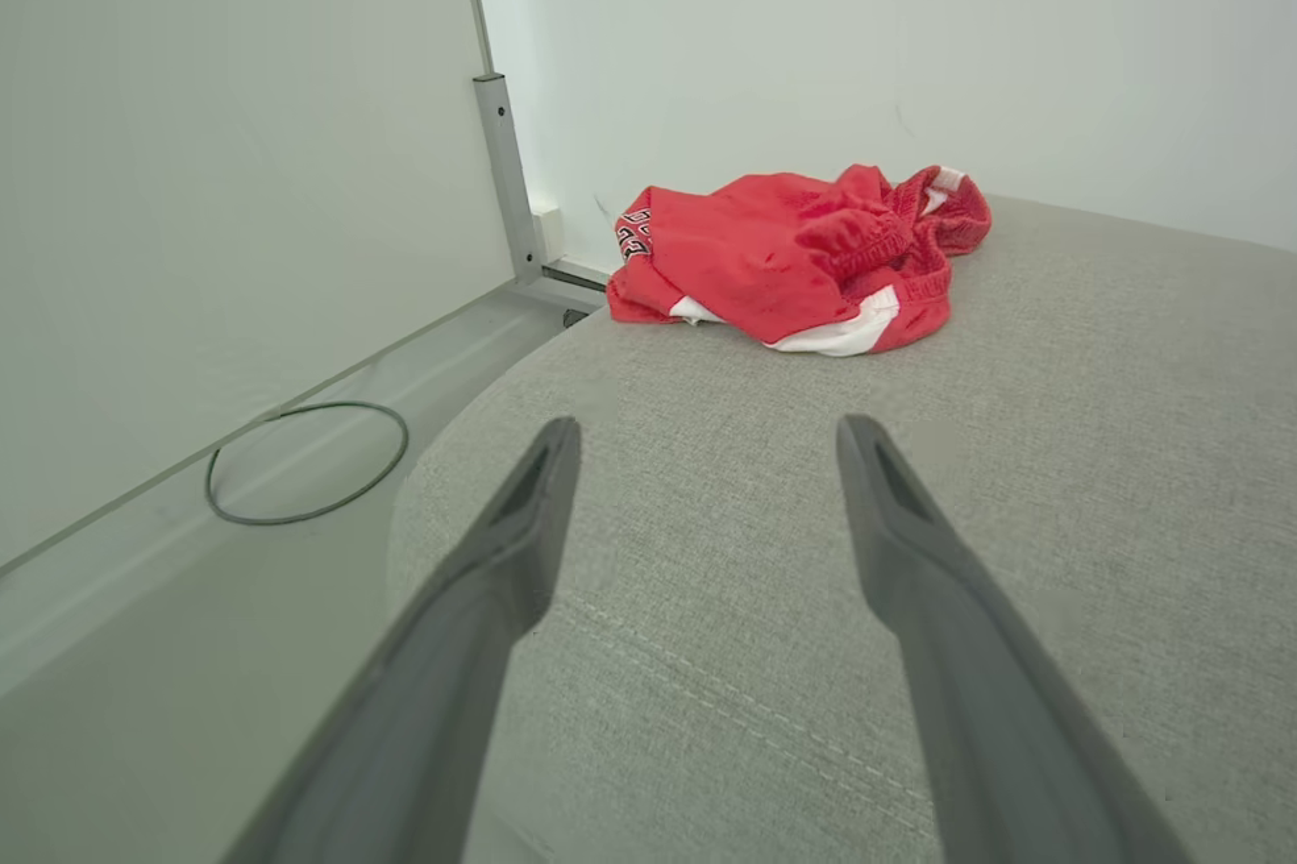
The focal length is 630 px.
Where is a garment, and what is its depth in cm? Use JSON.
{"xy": [794, 257], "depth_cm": 30.7}
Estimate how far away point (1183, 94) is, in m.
0.554
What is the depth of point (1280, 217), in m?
0.555
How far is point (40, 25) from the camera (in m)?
0.454
